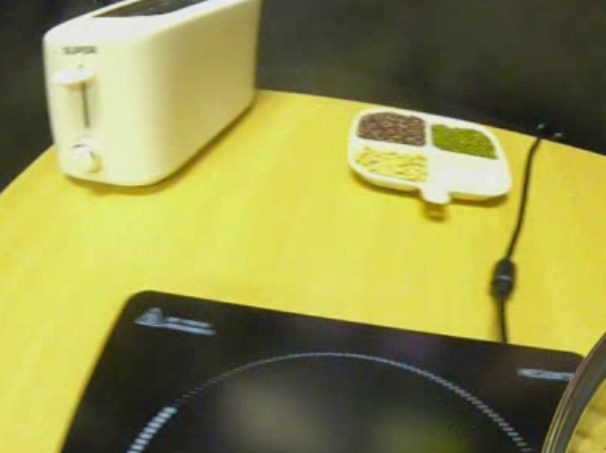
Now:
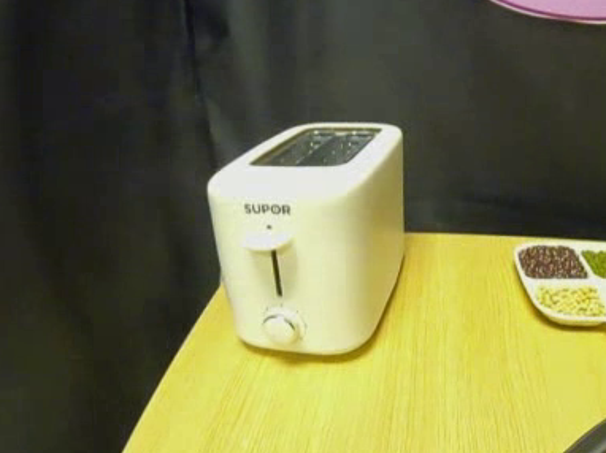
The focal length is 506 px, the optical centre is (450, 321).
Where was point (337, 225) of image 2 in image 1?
[138, 66]
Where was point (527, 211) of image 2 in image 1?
[410, 88]
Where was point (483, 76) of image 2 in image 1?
out of view
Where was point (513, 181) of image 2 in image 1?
[388, 56]
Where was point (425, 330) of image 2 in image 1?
[228, 177]
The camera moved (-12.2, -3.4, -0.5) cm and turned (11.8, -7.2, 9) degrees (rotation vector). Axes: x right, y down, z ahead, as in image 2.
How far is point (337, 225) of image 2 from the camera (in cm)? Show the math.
In image 1: (138, 66)
Lens distortion: too large to triangulate
Depth by eye ~ 30.8 cm
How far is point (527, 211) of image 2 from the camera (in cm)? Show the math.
In image 1: (410, 88)
Lens distortion: too large to triangulate
Depth by eye ~ 60.0 cm
